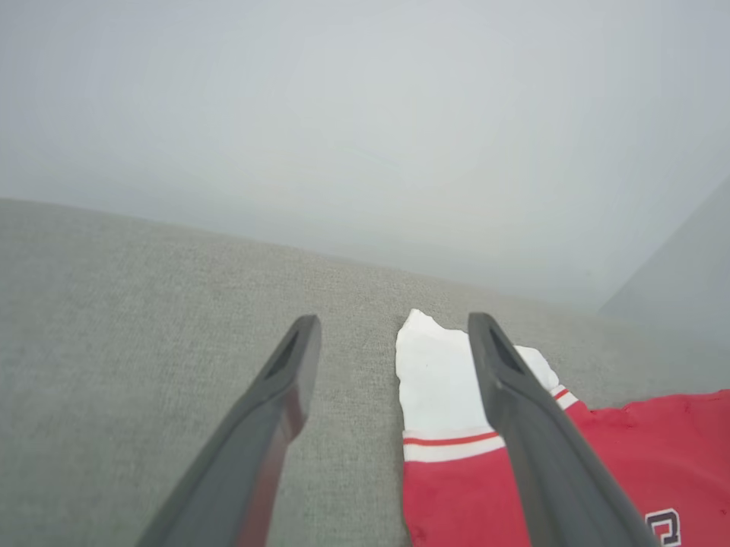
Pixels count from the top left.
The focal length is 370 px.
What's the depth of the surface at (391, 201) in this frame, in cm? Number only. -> 54.8
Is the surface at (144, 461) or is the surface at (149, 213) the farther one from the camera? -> surface at (149, 213)
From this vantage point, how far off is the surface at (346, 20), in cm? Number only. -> 40.5
